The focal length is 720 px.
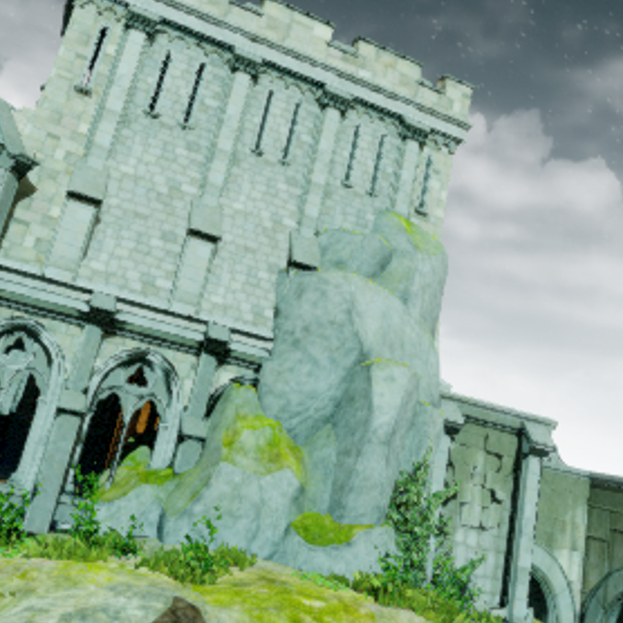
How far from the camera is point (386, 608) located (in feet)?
53.1

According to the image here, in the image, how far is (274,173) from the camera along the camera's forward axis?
2194cm

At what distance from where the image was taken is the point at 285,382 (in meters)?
20.4

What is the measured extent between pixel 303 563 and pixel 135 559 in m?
3.93

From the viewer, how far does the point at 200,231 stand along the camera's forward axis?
19917 millimetres

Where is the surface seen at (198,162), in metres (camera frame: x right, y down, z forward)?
(-3.39, -4.54, 20.92)

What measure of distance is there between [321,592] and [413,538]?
15.9 ft

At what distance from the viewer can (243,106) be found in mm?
21462

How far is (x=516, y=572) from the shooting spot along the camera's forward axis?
76.7 ft

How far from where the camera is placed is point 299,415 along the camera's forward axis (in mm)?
20212

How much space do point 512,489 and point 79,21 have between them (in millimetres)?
19574

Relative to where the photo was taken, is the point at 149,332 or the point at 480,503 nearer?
the point at 149,332

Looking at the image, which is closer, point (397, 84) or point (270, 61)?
point (270, 61)

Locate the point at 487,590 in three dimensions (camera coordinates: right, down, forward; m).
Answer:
(5.28, 8.12, 23.32)

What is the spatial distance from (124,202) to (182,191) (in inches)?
68.2

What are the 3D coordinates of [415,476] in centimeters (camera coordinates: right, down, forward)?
(275, 416, 2000)

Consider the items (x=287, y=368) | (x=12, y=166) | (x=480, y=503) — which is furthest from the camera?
(x=480, y=503)

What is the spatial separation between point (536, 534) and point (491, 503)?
2.24m

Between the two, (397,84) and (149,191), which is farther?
(397,84)

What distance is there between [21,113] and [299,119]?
834 centimetres

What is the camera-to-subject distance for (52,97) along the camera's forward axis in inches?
762

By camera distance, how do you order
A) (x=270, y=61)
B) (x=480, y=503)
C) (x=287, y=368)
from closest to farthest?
(x=287, y=368) → (x=270, y=61) → (x=480, y=503)

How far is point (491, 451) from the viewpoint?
23.7 meters
